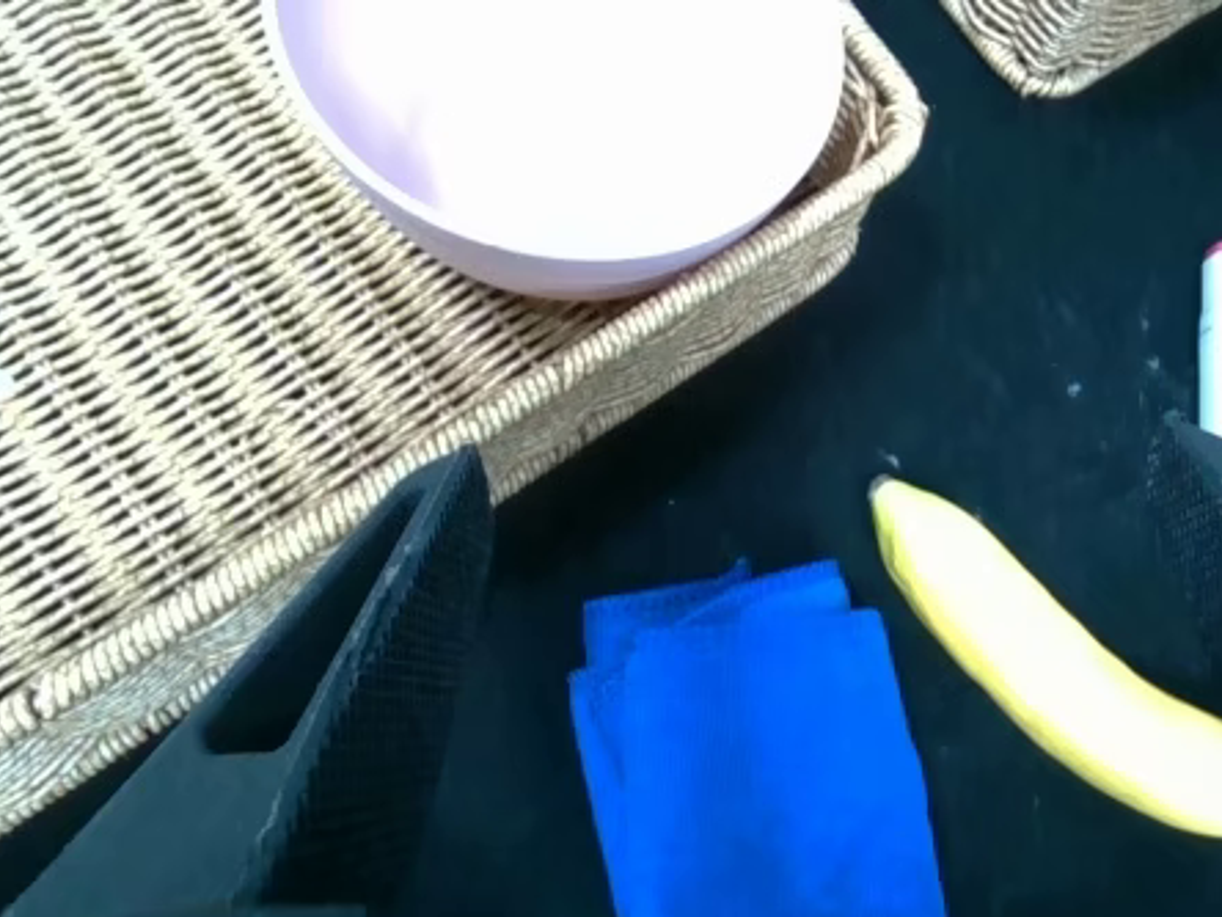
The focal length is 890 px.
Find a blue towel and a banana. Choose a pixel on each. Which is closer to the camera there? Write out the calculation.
Blue towel: pixel (747, 753), depth ≈ 23.3 cm
Banana: pixel (1162, 755), depth ≈ 26.4 cm
Depths: 23.3 < 26.4
Answer: blue towel
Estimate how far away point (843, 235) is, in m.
0.289
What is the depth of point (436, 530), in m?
0.101
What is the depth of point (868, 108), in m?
0.265
